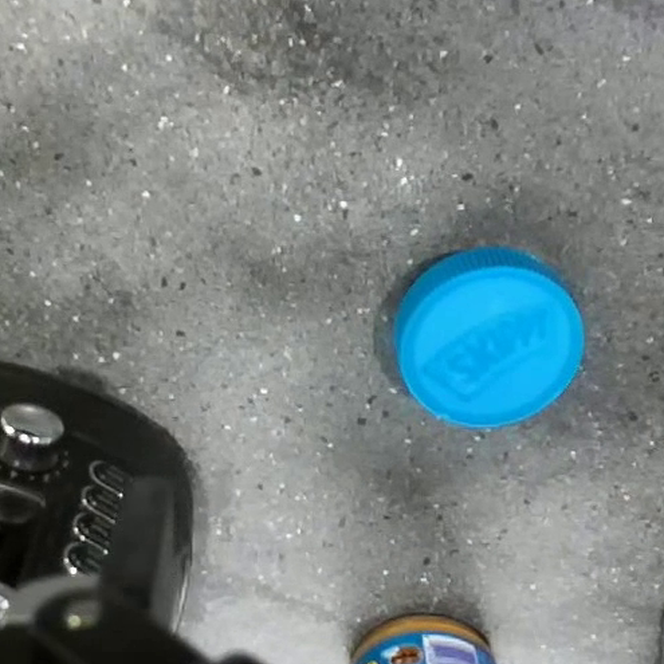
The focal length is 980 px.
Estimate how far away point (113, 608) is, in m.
0.116
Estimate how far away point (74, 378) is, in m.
0.420
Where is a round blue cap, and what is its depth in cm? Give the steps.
Position in the image: (488, 319)
Edges: (397, 360), (580, 314)
Size in pixels = sqrt((580 - 397)**2 + (360 - 314)**2) = 189 px
True size ~ 7.3 cm
Depth = focal length * true size / size in pixels = 980 * 7.3 / 189 = 37.9 cm
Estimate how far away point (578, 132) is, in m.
0.362
